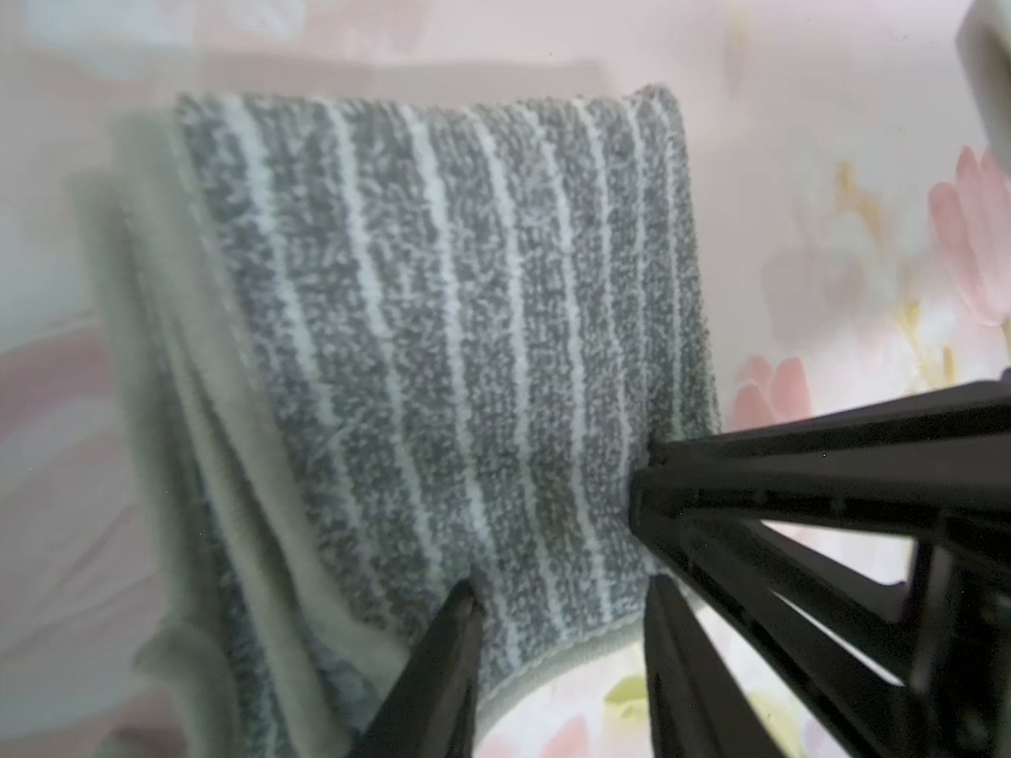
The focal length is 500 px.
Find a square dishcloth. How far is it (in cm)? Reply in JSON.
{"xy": [446, 351], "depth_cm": 10.1}
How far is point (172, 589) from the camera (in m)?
0.097
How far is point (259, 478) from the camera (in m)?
0.091
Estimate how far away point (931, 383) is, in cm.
24.6
